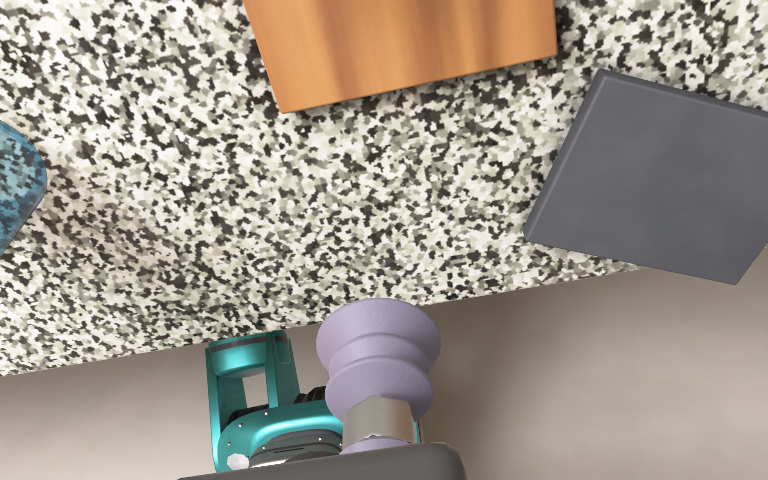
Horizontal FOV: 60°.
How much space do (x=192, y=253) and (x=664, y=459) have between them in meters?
0.820

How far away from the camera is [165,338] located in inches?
20.06

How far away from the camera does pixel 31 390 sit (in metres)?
1.406

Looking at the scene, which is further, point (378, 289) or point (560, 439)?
point (560, 439)

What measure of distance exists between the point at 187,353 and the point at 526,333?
69.5cm

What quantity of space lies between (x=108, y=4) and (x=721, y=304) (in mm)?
1155

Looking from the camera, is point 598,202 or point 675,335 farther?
point 675,335

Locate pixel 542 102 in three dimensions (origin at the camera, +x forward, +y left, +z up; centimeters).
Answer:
(40.0, -9.5, 8.2)

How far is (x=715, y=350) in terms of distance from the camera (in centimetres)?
112.4

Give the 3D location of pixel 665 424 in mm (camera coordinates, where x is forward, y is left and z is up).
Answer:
(1033, -435, -285)

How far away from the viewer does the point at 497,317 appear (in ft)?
4.238

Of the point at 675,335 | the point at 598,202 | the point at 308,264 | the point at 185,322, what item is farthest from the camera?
the point at 675,335

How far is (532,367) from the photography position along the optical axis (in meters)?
1.176

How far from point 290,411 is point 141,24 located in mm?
567

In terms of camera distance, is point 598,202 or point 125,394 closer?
point 598,202

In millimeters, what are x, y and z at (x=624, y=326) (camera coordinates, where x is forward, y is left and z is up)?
(1207, -434, -156)

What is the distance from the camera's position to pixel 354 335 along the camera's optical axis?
12.6 centimetres

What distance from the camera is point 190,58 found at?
380 mm

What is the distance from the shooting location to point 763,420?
1.004m

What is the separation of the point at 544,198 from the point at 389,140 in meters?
0.106

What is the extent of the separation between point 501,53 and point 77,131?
0.840 feet

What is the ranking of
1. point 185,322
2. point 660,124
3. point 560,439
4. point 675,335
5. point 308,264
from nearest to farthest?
1. point 660,124
2. point 308,264
3. point 185,322
4. point 560,439
5. point 675,335

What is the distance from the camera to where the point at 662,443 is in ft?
3.308
